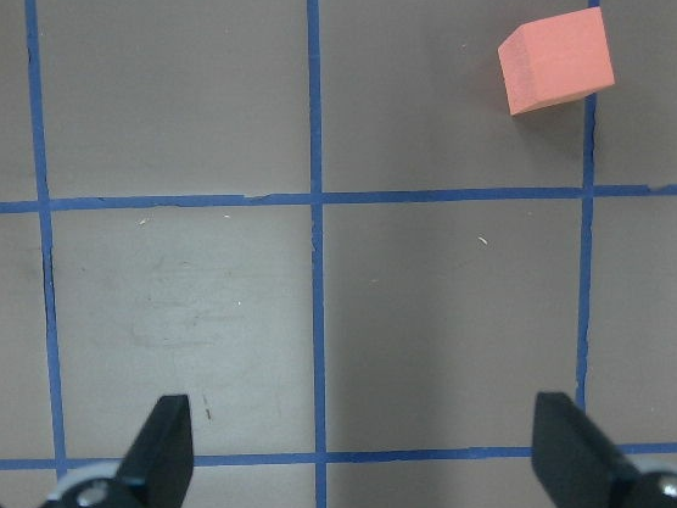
<question>how far should the hand go to the side and up or down to be in front of the orange block at (555, 61)
Reply in plain English.</question>
<answer>That's 16.0 centimeters to the right and 13.5 centimeters up.</answer>
<question>tcp to the orange block at (555, 61) along the approach axis, how far
Reply in plain English.</question>
<answer>Close to 31.0 centimeters.</answer>
